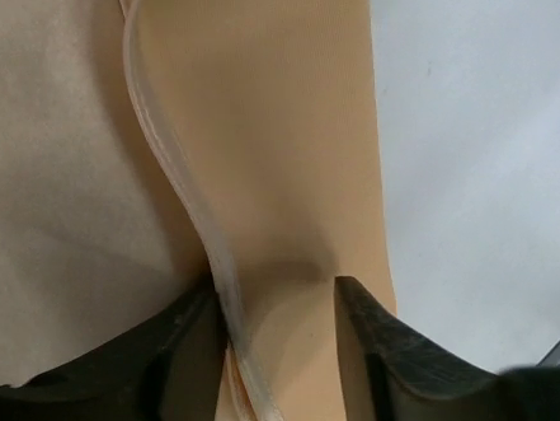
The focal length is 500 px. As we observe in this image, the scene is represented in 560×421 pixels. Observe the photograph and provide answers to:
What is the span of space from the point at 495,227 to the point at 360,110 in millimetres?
126

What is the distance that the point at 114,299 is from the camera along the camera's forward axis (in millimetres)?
131

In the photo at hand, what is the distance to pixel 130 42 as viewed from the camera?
0.105m

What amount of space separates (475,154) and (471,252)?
54 millimetres

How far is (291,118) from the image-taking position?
0.444ft

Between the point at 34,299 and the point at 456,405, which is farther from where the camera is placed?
the point at 34,299

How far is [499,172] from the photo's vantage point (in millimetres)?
218

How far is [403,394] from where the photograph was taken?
0.059 metres

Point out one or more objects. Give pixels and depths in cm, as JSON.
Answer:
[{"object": "napkin", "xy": [258, 107], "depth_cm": 13.0}]

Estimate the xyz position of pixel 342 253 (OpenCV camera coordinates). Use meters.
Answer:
(0.020, 0.014, 0.159)

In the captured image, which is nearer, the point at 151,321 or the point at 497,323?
the point at 151,321

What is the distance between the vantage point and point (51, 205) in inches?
4.44

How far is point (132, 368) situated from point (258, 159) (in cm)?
7.0

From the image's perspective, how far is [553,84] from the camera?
8.48 inches

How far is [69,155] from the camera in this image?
111 millimetres

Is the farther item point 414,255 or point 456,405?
point 414,255

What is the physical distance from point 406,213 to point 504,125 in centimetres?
6.0

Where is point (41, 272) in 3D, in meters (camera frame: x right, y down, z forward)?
(-0.056, 0.015, 0.117)
